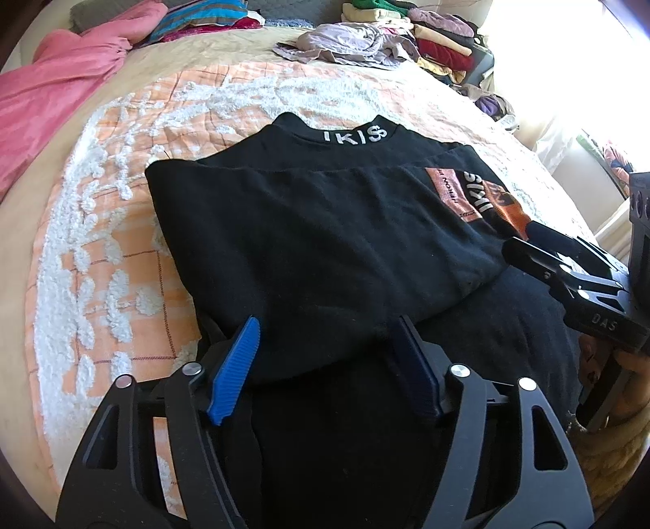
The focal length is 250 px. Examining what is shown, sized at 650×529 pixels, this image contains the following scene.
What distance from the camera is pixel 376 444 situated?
0.098 meters

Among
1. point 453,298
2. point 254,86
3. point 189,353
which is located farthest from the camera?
point 254,86

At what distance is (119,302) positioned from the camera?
0.121 m

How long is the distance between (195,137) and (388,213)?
0.212 metres

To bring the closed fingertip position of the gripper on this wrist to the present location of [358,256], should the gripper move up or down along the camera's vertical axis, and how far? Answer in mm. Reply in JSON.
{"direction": "up", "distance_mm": 37}

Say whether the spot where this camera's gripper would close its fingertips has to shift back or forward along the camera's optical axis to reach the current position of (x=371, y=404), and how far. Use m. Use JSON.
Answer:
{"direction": "back", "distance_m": 0.018}

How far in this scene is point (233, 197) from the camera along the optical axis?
148 mm

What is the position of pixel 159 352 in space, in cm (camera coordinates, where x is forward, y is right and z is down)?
(11.4, -9.5, 5.4)

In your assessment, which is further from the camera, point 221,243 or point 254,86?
point 254,86

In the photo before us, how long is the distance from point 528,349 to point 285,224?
208mm

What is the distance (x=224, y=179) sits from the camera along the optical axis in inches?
5.97

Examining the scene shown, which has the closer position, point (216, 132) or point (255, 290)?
point (255, 290)

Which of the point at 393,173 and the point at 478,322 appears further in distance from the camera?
the point at 393,173

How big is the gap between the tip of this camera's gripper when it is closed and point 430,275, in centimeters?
7.4

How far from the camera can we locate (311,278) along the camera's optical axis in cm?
13.4

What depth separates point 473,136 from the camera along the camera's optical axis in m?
0.383

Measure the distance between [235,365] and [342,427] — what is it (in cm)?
6.3

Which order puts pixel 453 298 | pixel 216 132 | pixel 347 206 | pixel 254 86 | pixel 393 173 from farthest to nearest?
1. pixel 254 86
2. pixel 216 132
3. pixel 393 173
4. pixel 347 206
5. pixel 453 298

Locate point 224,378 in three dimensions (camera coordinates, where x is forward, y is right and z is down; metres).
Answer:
(0.071, -0.033, 0.039)

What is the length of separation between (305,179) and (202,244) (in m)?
0.092

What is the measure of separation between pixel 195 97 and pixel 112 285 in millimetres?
307

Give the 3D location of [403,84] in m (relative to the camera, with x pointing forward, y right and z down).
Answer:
(0.493, 0.198, -0.439)

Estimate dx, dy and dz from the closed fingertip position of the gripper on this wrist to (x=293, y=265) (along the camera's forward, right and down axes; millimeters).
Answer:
(6, -17, -32)

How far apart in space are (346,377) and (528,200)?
15.89 inches

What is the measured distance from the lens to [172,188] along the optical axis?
0.130 m

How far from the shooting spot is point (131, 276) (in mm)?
132

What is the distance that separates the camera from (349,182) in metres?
0.192
